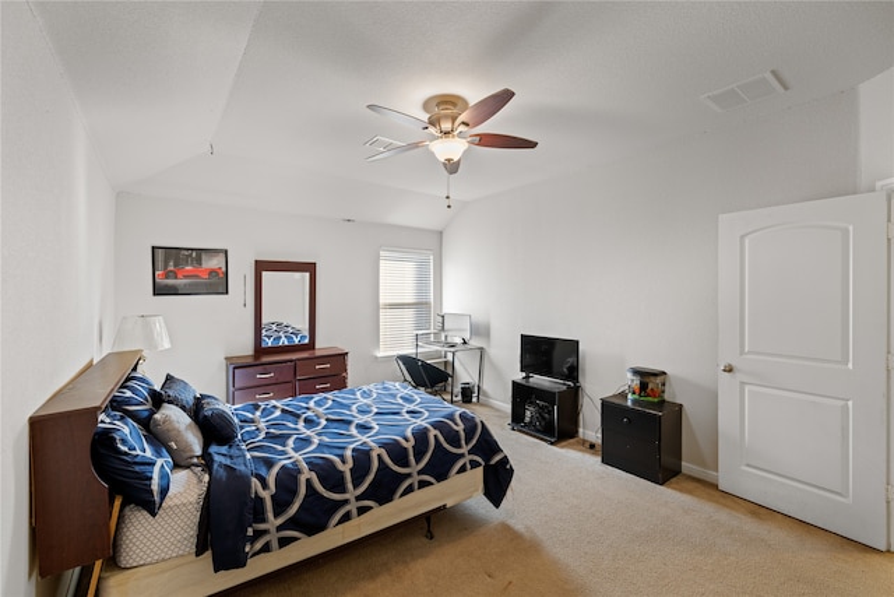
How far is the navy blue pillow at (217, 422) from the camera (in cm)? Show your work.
Opposite edges: (200, 393), (226, 444)
Actual span ≈ 31.8 cm
Apparent span = √((226 - 200)² + (444 - 393)²) = 57 px
Focal length ≈ 410 px
Distance = focal length × actual span / apparent span = 410 × 31.8 / 57 = 228.7 cm
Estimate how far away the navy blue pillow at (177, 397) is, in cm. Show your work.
Opposite edges: (161, 384), (197, 404)
Actual span ≈ 24.8 cm
Apparent span = √((197 - 161)² + (404 - 384)²) = 41 px
Distance = focal length × actual span / apparent span = 410 × 24.8 / 41 = 248.0 cm
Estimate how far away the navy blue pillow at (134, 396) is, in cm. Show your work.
Opposite edges: (118, 387), (157, 410)
Actual span ≈ 23.3 cm
Apparent span = √((157 - 118)² + (410 - 387)²) = 45 px
Distance = focal length × actual span / apparent span = 410 × 23.3 / 45 = 212.3 cm
